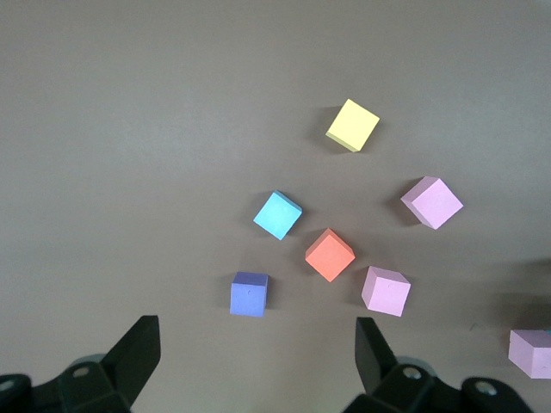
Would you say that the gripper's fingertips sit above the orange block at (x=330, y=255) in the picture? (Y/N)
N
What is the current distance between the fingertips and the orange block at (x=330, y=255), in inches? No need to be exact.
16 in
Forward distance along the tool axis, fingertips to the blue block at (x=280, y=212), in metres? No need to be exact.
0.41 m
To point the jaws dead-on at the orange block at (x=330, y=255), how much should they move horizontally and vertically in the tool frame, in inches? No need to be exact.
4 in right / 2 in down
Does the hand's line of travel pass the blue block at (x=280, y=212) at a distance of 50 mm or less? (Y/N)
Y
